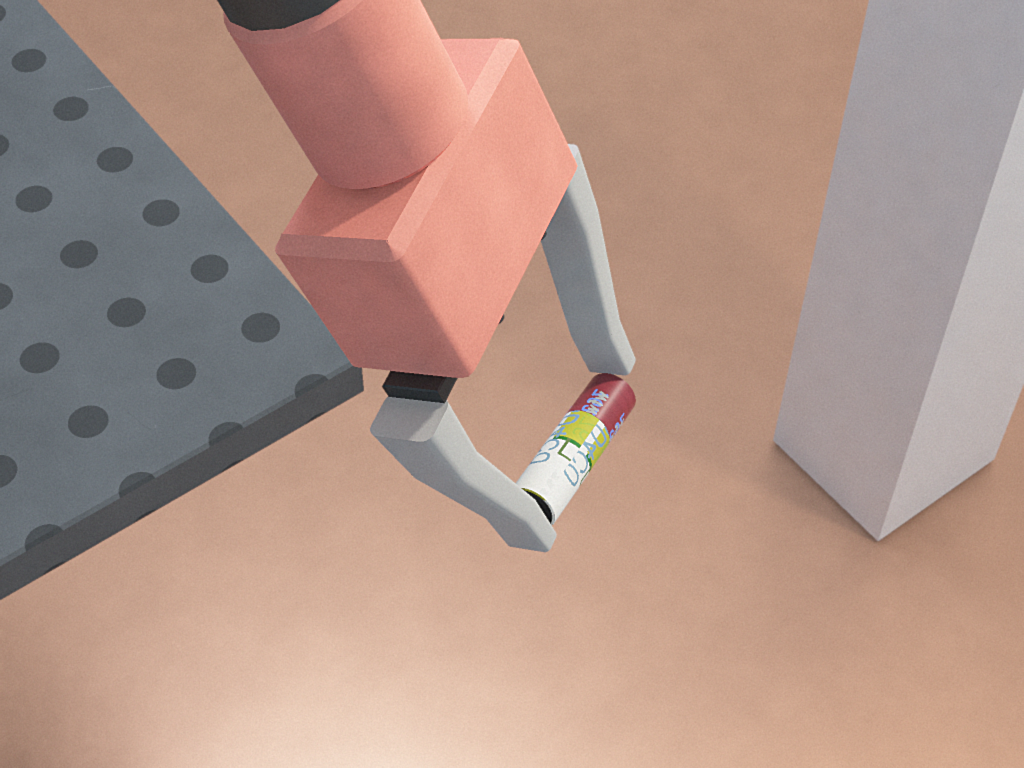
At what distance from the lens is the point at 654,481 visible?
2.010 meters

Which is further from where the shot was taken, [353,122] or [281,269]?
[281,269]

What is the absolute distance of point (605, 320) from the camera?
61.3 cm

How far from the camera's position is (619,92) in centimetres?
239.5

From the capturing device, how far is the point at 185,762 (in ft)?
5.889

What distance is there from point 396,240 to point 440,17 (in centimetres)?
205.4

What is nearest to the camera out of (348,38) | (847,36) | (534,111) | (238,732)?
(348,38)

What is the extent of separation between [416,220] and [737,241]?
1.777m

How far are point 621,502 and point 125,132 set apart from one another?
3.448 ft

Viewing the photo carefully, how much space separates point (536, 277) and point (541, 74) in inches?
14.30

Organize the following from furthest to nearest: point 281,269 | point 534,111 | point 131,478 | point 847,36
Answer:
point 847,36, point 281,269, point 131,478, point 534,111

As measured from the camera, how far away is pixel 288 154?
2317 millimetres

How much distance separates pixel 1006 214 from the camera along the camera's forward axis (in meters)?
1.577

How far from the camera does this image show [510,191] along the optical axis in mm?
527

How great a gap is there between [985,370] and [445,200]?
140.7cm

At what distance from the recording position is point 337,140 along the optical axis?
1.583 feet

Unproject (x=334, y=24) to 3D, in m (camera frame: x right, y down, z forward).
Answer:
(-0.045, -0.092, 0.455)

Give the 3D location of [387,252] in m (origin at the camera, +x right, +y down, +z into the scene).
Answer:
(-0.034, -0.036, 0.483)

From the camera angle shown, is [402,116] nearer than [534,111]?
Yes

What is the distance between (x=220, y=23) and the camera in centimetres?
247.0

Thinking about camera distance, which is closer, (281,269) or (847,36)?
(281,269)

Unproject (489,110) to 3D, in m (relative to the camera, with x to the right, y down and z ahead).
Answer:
(-0.006, -0.079, 0.513)

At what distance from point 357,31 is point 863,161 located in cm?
124.8
